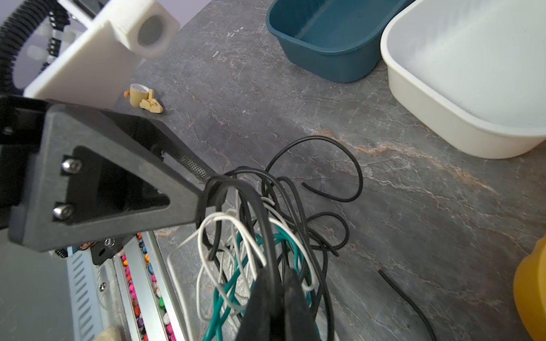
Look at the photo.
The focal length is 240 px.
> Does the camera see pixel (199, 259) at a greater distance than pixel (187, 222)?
Yes.
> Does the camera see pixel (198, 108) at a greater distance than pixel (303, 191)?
Yes.
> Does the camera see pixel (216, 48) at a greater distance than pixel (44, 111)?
Yes.
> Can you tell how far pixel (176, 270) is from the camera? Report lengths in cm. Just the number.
29.3
